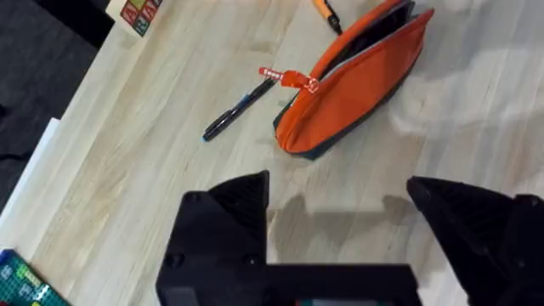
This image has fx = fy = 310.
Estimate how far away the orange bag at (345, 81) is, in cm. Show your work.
True size: about 19.5 cm
Endpoints: (275, 120), (421, 41)
Size in pixels = sqrt((421 - 275)^2 + (120 - 41)^2) = 166 px
Distance from the camera = focal length * true size / size in pixels = 310 * 19.5 / 166 = 36.4 cm
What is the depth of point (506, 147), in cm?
35.4
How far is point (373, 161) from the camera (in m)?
0.383
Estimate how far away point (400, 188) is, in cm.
36.8
